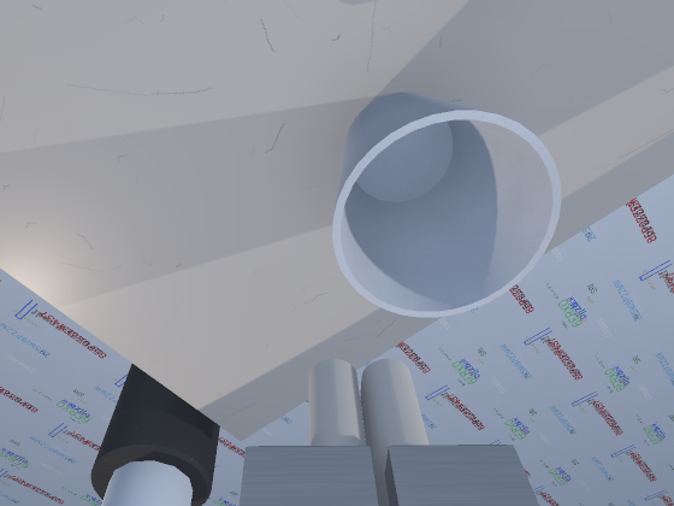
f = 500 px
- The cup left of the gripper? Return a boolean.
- False
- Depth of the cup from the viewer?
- 25.4 centimeters
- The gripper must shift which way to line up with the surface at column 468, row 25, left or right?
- Right
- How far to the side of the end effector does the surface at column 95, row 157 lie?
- Left: 11.9 centimeters
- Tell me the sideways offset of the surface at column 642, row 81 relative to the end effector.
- Right: 15.3 centimeters
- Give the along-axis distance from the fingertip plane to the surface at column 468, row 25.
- 17.4 centimeters
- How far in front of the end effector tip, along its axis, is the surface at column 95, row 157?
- 16.8 centimeters
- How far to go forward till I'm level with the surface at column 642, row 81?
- 17.6 centimeters
